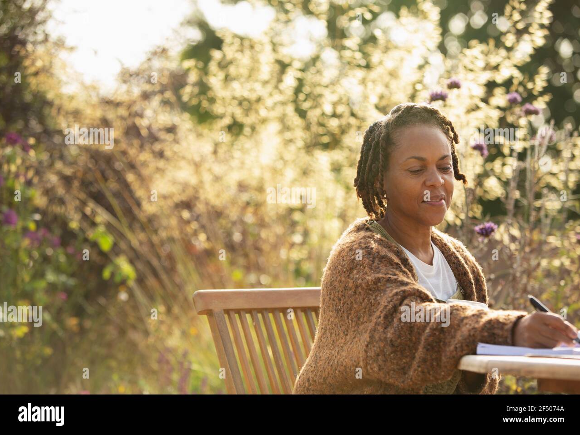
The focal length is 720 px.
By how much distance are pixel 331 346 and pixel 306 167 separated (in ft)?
9.44

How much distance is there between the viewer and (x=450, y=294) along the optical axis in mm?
1895

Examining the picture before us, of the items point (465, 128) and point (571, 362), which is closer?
point (571, 362)

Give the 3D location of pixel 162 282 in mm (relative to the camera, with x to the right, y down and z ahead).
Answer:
(-918, 469, 5197)

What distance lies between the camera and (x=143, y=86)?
16.4 feet

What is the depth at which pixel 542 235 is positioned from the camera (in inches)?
125

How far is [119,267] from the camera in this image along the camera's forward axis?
468 centimetres

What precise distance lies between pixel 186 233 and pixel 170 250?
165 mm

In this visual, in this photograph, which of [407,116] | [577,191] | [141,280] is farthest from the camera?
[577,191]

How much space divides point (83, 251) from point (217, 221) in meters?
0.95

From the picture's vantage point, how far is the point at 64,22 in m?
4.62

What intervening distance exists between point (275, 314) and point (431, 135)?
2.46ft

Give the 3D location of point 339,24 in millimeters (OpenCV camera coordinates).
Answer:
(282, -1097, 4117)

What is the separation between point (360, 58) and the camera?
156 inches

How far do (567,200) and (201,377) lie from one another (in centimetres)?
229

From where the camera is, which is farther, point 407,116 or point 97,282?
point 97,282

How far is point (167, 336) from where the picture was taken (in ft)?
15.5

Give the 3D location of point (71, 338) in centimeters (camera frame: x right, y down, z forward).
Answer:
(-154, 85, 509)

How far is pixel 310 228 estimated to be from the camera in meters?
4.62

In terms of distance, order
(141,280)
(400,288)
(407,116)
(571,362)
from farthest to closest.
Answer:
(141,280) → (407,116) → (400,288) → (571,362)

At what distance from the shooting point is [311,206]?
4496mm

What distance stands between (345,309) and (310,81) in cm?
278

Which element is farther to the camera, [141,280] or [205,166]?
[141,280]
